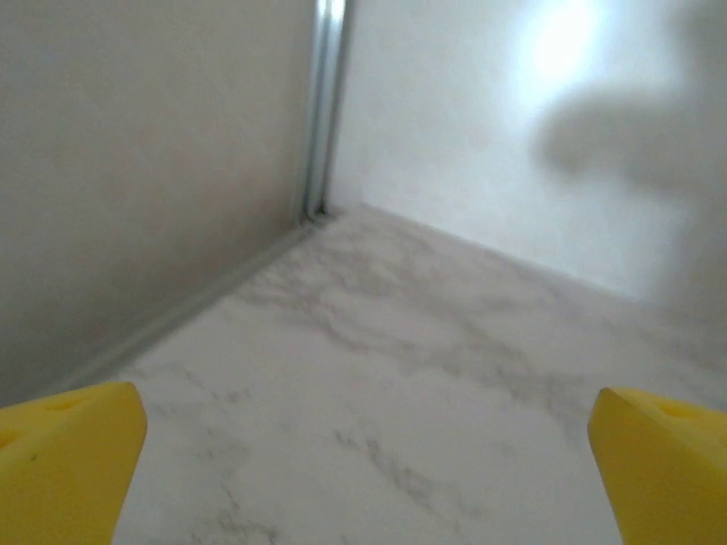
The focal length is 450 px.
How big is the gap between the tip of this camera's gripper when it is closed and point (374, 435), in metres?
0.195

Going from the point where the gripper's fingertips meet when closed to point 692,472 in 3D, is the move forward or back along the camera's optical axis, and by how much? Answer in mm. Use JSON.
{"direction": "back", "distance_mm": 29}

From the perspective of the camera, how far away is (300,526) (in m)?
0.222

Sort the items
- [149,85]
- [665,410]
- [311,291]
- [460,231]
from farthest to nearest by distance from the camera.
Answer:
[460,231] > [311,291] > [149,85] > [665,410]

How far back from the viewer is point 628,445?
8.1cm

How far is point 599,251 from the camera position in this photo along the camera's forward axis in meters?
0.476

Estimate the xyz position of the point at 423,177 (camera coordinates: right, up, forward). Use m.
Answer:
(0.073, 0.111, 0.530)

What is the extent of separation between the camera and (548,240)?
0.495 m

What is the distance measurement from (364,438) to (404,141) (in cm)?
35.9

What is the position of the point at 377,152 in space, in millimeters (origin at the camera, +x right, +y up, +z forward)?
(19, 144, 543)

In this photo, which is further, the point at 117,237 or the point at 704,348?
the point at 704,348

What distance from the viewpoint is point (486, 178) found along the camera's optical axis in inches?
19.57

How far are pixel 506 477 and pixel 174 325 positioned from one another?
25.8 cm

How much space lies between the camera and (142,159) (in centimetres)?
33.9

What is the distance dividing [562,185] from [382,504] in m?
0.371

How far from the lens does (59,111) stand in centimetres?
26.9

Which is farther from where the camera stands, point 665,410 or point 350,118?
point 350,118

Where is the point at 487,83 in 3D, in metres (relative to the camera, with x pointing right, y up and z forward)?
(0.129, 0.192, 0.455)

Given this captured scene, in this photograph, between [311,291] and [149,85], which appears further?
[311,291]

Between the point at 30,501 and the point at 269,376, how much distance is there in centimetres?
24.1

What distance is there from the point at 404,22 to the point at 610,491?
48.7 cm

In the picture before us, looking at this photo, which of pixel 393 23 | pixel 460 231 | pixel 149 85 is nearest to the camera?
pixel 149 85

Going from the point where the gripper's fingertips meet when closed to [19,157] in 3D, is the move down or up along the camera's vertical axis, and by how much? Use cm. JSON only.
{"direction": "up", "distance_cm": 9.6}

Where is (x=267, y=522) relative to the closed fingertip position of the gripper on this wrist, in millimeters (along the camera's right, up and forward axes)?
(-48, -96, 125)

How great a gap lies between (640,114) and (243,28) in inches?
14.51

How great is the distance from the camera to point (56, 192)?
285 mm

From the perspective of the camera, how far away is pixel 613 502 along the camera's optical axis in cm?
8.7
